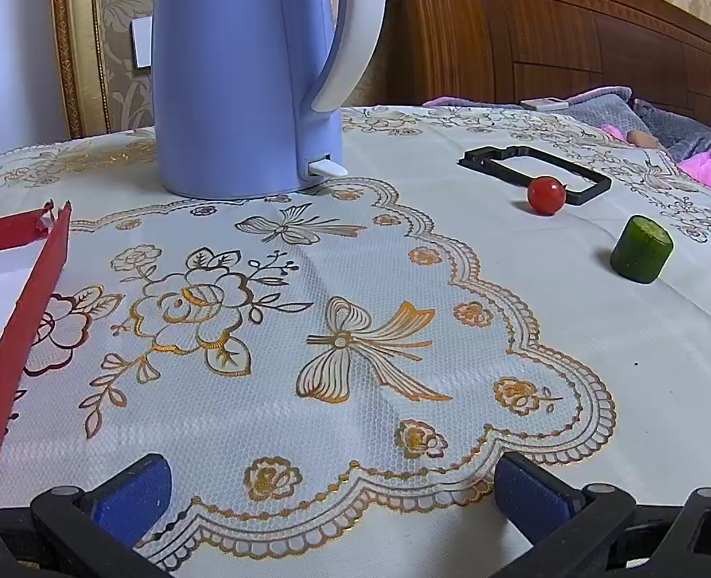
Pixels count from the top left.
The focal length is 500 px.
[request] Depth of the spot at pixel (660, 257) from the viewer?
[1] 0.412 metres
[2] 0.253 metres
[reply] [2] 0.253 metres
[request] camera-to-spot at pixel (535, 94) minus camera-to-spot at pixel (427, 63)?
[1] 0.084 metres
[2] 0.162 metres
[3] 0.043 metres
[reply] [2] 0.162 metres
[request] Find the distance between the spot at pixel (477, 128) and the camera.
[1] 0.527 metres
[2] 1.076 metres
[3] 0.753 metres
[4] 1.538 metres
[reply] [1] 0.527 metres
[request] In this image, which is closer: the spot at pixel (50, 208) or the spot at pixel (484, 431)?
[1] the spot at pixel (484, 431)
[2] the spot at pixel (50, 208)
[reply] [1] the spot at pixel (484, 431)
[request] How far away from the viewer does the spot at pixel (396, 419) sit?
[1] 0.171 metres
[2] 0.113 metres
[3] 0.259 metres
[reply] [1] 0.171 metres
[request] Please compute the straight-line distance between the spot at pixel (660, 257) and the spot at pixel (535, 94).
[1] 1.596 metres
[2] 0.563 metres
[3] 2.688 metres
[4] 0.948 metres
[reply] [4] 0.948 metres
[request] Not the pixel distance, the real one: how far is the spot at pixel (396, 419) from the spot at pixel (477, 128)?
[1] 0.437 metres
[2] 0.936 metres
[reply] [1] 0.437 metres
